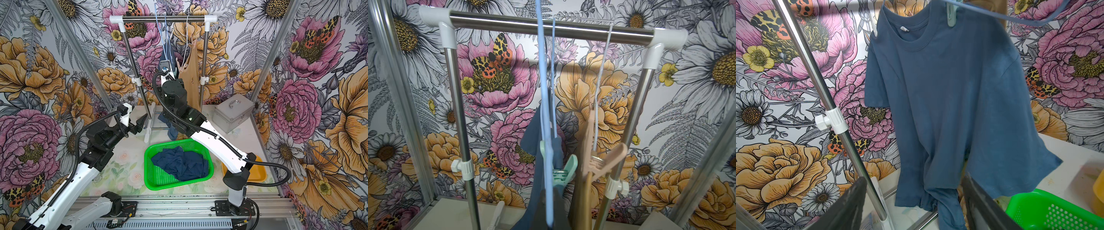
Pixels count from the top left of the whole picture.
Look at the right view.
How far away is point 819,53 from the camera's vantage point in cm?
40.5

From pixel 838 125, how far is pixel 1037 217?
21.49 inches

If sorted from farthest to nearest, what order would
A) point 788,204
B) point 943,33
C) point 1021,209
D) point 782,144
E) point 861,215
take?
1. point 788,204
2. point 782,144
3. point 1021,209
4. point 943,33
5. point 861,215

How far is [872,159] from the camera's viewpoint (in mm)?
578

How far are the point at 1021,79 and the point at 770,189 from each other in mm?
736

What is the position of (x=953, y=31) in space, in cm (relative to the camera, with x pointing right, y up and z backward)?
(7.5, 14.7, -25.4)

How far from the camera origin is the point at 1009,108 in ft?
0.662

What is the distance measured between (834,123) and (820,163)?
324 millimetres

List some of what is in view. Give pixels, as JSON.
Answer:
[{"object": "slate blue t-shirt", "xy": [955, 99]}]

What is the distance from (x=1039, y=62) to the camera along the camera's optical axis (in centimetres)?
59.4

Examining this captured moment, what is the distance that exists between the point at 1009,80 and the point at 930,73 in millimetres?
173

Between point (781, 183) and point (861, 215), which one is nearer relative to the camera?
point (861, 215)

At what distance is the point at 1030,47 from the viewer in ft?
1.976

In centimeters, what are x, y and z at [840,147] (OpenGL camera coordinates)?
(-29.2, -13.1, -50.0)

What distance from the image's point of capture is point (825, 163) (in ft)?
1.596

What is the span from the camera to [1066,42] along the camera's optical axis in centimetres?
50.4

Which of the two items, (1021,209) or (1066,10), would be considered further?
(1066,10)

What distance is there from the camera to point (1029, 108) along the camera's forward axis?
0.196 meters
